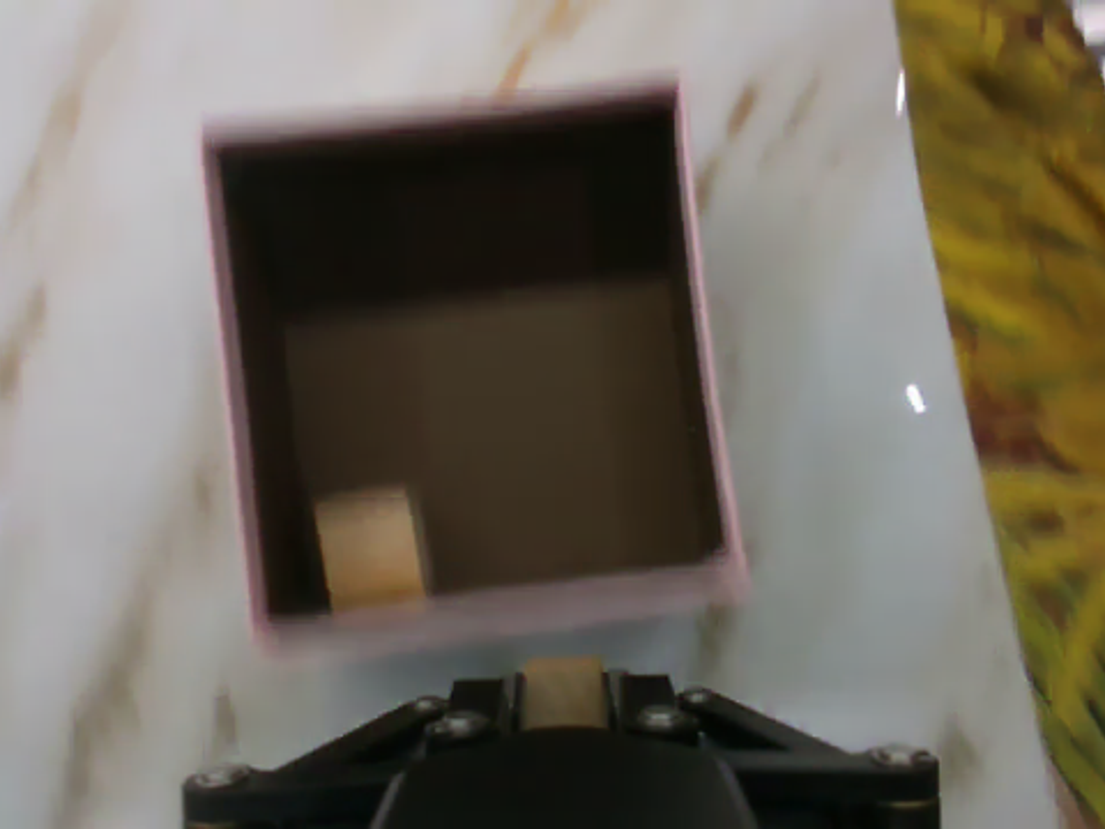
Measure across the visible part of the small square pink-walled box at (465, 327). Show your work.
Actual size ~ 16.1 cm
Endpoints: (438, 108), (504, 634)
Size in pixels = sqrt((504 - 438)**2 + (634 - 108)**2) = 530 px
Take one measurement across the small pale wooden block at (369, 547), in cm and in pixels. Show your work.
Actual size ~ 3.3 cm
Endpoints: (319, 554), (420, 542)
Size in pixels = sqrt((420 - 319)**2 + (554 - 542)**2) = 102 px
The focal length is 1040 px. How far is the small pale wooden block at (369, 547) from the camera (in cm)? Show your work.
Depth = focal length * actual size / size in pixels = 1040 * 3.3 / 102 = 33.6 cm
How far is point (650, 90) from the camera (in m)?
0.295
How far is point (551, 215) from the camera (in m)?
0.372
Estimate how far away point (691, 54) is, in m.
0.379
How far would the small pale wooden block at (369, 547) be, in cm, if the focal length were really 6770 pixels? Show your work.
Depth = focal length * actual size / size in pixels = 6770 * 3.3 / 102 = 219.0 cm
